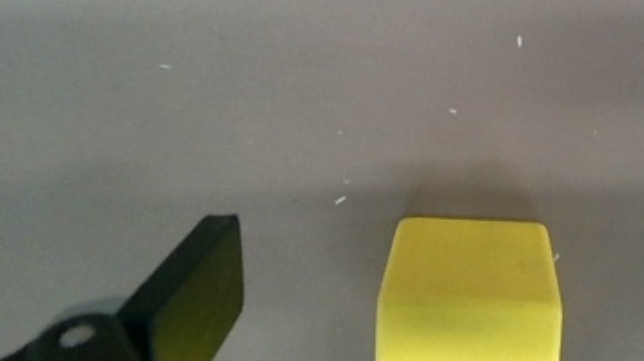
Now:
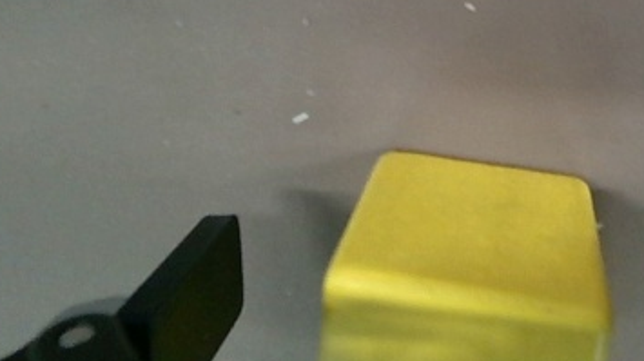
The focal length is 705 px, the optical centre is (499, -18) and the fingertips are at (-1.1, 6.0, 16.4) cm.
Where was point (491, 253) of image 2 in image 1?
[481, 278]
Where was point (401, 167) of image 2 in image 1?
[416, 226]
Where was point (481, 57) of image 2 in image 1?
[464, 143]
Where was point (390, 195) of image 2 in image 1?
[411, 245]
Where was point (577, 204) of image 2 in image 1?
[538, 241]
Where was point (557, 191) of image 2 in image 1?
[524, 233]
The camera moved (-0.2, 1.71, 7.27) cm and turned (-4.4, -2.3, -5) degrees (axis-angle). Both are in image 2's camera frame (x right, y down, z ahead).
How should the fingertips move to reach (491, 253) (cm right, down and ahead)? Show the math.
Match in image 1: (481, 278)
Lens distortion: small
Corrected for the turn = (481, 278) rotated by (4.4, 2.3, 5) degrees = (487, 215)
Shift in y = 215 - 253 = -38 px
Pixels from centre = 215 - (-18) = 233 px
Depth = (focal length · move down - pixels from centre · move ahead) / shift = (705 · 1.71 - 233 · 7.27) / (-38) = (1205.55 - 1693.91) / (-38) = -488.36 / (-38) = 12.9 cm
Right of the camera = (x - centre x) · depth / focal length = (491 - 499) · 12.9 / 705 = -0.1 cm
Down from the camera = (y - centre y) · depth / focal length = (253 - (-18)) · 12.9 / 705 = 5.0 cm
From the fingertips = (right, down, depth) - fingertips = (-0.1, 5.0, 12.9) - (-1.1, 6.0, 16.4) = (1.0, -1.0, -3.5) cm
If I closed now, would that point be between the fingertips? maybe
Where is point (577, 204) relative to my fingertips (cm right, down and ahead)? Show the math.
Match in image 1: (538, 241)
Lens distortion: small
Corrected for the turn = (538, 241) rotated by (4.4, 2.3, 5) degrees = (545, 185)
Shift in x = 545 - 577 = -32 px
Pixels from centre = 545 - 499 = 46 px
Depth = (focal length · move right - pixels from centre · move ahead) / shift = (705 · (-0.2) - 46 · 7.27) / (-32) = (-141 - 334.42) / (-32) = -475.42 / (-32) = 14.9 cm
Right of the camera = (x - centre x) · depth / focal length = (577 - 499) · 14.9 / 705 = 1.6 cm
Down from the camera = (y - centre y) · depth / focal length = (204 - (-18)) · 14.9 / 705 = 4.7 cm
From the fingertips = (right, down, depth) - fingertips = (1.6, 4.7, 14.9) - (-1.1, 6.0, 16.4) = (2.7, -1.3, -1.5) cm
If I closed now, would that point be between the fingertips? maybe
